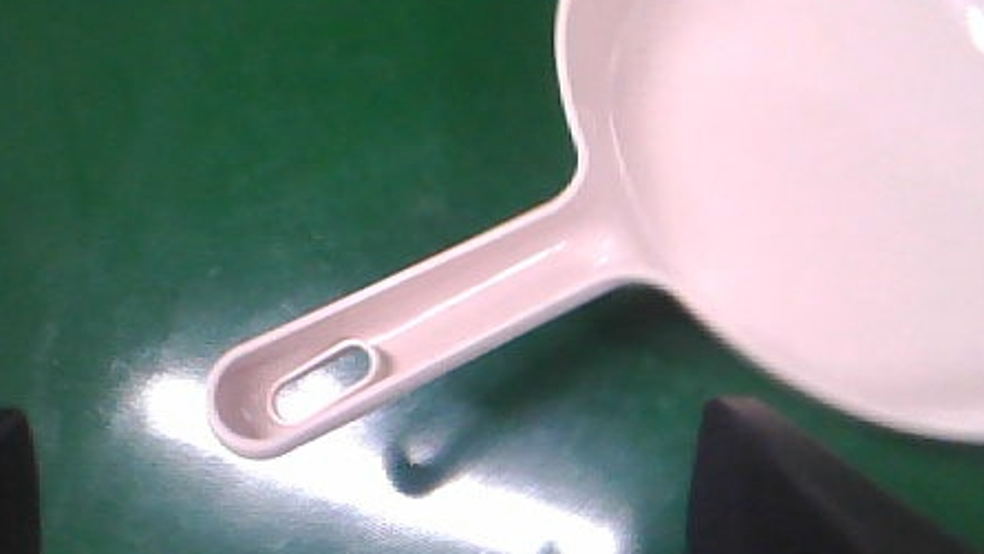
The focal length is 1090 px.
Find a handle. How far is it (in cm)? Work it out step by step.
Location: (290, 385)
Edge pixels: (214, 423), (605, 228)
Span in pixels = √((605 - 214)² + (423 - 228)²) = 437 px
Real span ≈ 12.0 cm
Depth = focal length · real span / span in pixels = 1090 · 12.0 / 437 = 29.9 cm
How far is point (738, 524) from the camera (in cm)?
10.8
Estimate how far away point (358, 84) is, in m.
0.419
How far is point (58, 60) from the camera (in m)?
0.459
